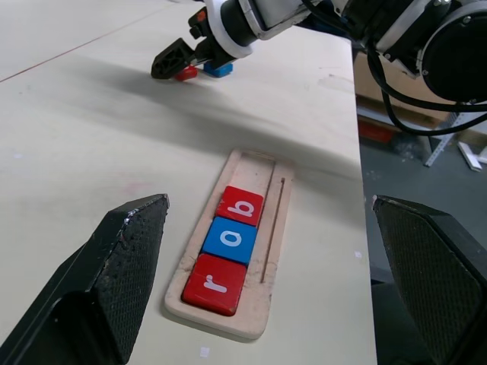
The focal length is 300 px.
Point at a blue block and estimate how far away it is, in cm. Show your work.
Location: (230, 239)
Edge pixels: (208, 233), (252, 246)
Span in the image = sqrt((252 - 208)**2 + (246 - 233)**2) = 46 px
True span ~ 3.2 cm
Depth = focal length * true span / span in the image = 300 * 3.2 / 46 = 20.9 cm
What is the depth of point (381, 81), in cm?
27.2
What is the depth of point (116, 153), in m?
0.27
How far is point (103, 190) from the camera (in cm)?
23.4
